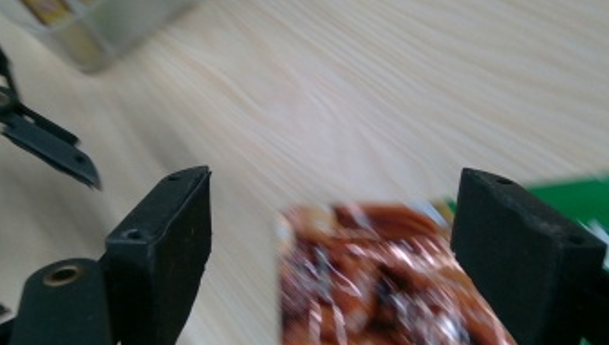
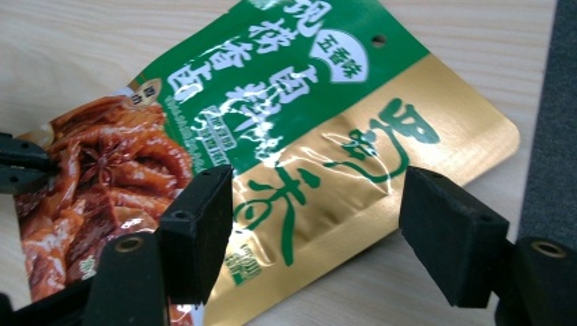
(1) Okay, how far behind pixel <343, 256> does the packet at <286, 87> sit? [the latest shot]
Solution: The packet at <286, 87> is 2.9 centimeters farther back.
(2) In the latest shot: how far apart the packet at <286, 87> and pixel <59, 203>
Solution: Around 13.4 centimeters, point to point.
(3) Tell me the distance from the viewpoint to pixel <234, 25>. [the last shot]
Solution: It's 17.5 centimeters away.
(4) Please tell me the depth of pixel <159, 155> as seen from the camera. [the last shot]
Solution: Somewhere near 15.1 centimeters.
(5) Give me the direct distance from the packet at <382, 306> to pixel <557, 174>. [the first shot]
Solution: roughly 11.6 centimeters
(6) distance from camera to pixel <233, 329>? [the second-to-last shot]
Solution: Pixel <233, 329> sits about 19.4 centimeters away.
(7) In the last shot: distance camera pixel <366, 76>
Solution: Somewhere near 14.4 centimeters.
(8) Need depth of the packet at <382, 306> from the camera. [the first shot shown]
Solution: About 17.7 centimeters.
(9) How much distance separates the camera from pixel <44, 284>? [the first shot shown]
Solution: I'd estimate 6.1 centimeters.
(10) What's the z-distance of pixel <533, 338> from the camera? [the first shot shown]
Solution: Roughly 7.3 centimeters.
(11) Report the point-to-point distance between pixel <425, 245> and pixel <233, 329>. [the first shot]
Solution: The distance is about 10.2 centimeters.
